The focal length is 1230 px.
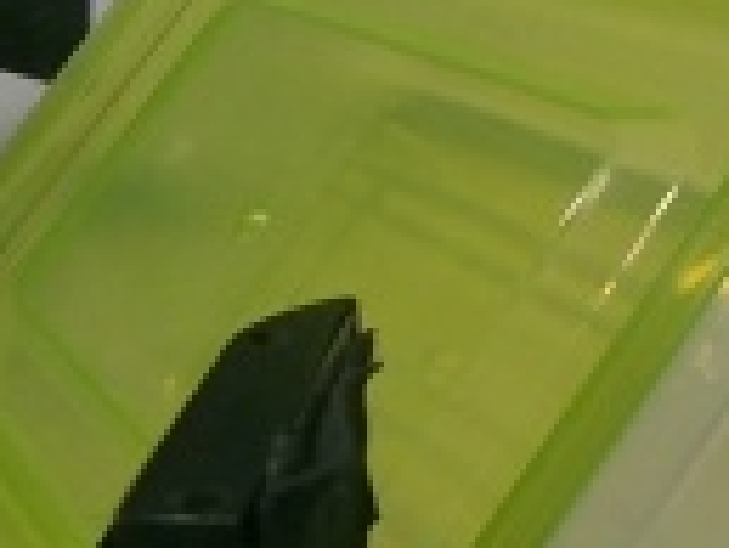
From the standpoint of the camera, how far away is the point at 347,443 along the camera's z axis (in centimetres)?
9.2

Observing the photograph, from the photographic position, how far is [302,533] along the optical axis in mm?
81

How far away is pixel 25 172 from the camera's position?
223 millimetres

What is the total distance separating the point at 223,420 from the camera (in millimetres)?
86

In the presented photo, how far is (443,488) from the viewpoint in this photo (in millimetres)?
174

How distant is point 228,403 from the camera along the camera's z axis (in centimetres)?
8.8

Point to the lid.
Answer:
[370,217]
